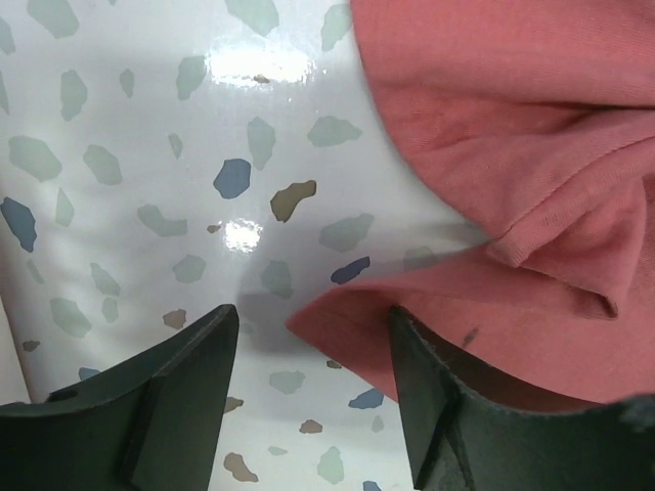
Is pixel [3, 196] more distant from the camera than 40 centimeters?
No
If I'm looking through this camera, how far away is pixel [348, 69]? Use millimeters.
Approximately 127 millimeters
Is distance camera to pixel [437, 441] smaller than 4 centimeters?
No
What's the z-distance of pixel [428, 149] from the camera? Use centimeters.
Approximately 12.9 centimeters
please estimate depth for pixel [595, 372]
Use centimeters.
Approximately 15.2 centimeters
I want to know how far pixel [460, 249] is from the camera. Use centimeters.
Approximately 14.2 centimeters
